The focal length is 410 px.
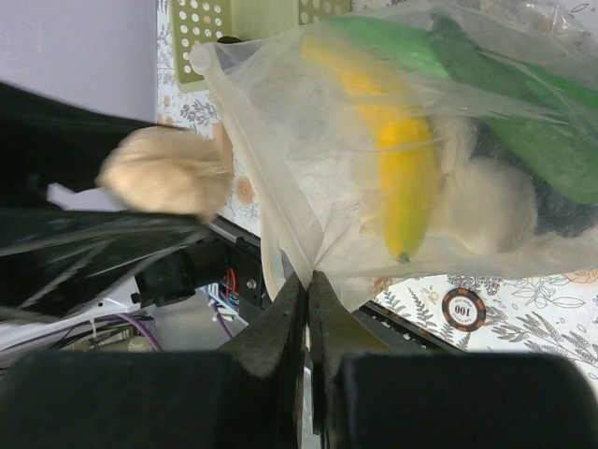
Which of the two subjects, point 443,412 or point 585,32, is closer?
point 443,412

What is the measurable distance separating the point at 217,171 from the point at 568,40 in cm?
26.0

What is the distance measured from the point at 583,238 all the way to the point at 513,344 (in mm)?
115

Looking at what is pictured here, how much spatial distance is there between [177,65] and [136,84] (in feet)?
1.070

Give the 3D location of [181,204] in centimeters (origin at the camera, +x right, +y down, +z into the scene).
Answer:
(-4.7, -0.8, 16.3)

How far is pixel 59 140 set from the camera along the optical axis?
168 mm

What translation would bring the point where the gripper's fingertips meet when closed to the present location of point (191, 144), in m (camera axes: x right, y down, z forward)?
(-0.049, -0.054, 0.024)

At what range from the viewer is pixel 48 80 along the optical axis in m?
0.655

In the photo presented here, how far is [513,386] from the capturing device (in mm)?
31

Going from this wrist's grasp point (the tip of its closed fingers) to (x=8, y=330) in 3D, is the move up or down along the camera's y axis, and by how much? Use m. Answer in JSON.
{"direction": "down", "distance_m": 0.095}

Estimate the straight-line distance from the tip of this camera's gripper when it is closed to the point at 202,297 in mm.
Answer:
582

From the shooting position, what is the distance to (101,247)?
6.47 inches

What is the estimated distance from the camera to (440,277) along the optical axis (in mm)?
367

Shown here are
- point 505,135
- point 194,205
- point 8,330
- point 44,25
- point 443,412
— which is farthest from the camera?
point 44,25

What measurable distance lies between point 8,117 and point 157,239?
0.071m

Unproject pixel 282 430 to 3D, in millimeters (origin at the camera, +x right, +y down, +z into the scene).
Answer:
(-2, 31, 61)

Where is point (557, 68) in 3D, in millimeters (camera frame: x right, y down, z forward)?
(173, -104, 264)

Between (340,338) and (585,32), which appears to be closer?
(340,338)

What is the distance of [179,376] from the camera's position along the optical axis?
0.108 ft

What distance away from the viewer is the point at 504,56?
0.268m

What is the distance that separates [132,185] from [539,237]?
25.1cm

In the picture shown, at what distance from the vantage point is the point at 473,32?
0.924 feet

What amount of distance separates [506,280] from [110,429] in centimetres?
34.8

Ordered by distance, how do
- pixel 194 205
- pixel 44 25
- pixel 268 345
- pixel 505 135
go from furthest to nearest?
pixel 44 25 → pixel 505 135 → pixel 194 205 → pixel 268 345

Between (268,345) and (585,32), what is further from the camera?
(585,32)

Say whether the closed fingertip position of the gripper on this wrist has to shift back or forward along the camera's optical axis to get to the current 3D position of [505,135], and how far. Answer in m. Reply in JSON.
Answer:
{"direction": "forward", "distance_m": 0.100}

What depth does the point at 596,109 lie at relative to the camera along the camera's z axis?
248 millimetres
